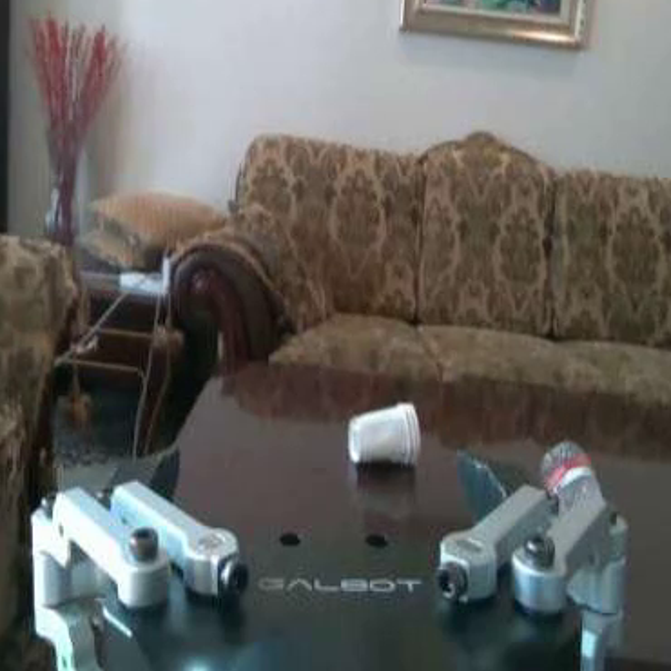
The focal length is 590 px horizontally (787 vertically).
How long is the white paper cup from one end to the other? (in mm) About 118 mm
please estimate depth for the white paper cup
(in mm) About 949 mm
